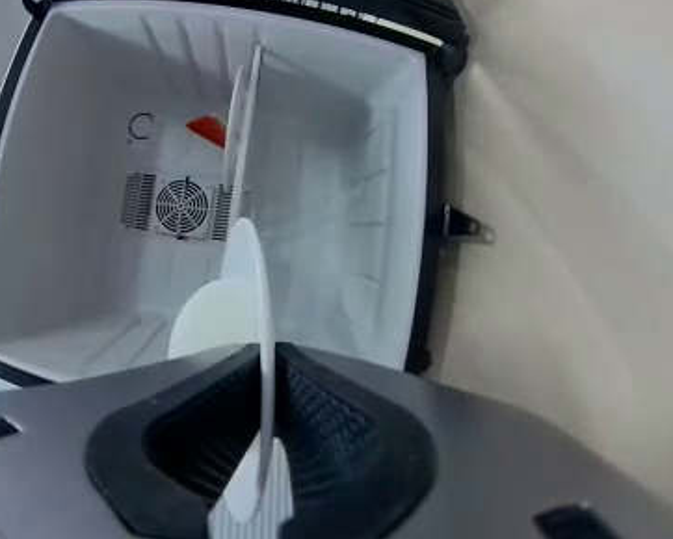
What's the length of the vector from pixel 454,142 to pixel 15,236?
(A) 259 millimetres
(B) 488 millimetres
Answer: B
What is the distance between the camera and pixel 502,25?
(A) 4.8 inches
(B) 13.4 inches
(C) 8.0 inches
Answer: C
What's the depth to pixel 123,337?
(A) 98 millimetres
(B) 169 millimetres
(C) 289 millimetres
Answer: C
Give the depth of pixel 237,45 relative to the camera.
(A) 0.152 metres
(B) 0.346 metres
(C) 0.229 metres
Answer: C
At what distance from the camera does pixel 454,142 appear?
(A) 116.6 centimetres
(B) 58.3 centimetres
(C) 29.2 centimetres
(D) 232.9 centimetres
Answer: C
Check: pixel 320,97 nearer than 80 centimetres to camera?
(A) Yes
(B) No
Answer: A
